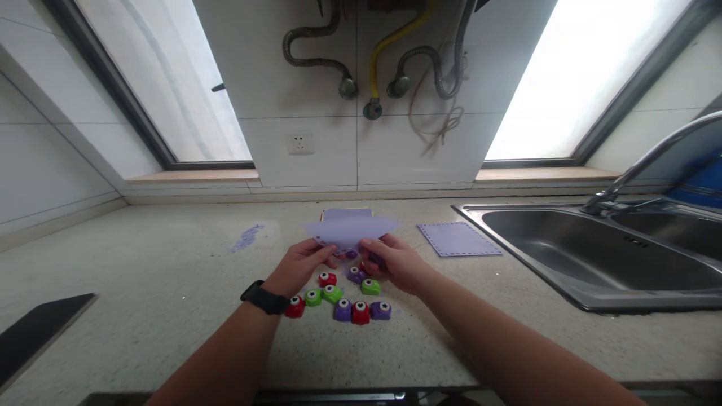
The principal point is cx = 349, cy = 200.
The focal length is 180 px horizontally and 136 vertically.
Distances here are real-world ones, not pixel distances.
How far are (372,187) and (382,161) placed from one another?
136mm

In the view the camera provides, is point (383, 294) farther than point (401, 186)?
No

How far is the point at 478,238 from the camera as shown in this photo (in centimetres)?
45.6

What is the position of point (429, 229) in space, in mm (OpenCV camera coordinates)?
(226, 109, 497)

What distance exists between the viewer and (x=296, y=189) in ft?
2.237

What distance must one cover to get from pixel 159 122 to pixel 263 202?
0.654 m

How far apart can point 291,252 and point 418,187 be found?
0.553 metres

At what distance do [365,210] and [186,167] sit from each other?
3.060 feet

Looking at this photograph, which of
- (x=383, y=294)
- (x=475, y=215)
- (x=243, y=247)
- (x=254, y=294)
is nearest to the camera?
(x=254, y=294)

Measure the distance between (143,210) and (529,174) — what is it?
1.590 metres

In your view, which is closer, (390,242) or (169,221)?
(390,242)

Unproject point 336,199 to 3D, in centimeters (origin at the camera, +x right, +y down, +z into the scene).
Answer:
(-5.0, -0.5, 70.2)

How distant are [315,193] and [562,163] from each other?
1.133 meters

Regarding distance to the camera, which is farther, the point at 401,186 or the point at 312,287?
the point at 401,186

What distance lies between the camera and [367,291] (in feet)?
1.026

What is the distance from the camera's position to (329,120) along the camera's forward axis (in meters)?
0.536

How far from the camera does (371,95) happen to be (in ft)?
1.585

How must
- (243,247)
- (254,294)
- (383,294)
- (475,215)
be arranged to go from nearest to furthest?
(254,294), (383,294), (243,247), (475,215)

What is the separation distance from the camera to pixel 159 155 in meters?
0.773

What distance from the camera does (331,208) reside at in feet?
2.034

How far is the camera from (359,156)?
1.995 feet

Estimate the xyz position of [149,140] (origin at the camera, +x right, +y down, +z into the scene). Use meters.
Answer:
(-0.828, -0.332, 0.730)

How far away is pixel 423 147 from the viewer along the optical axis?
57.6 cm
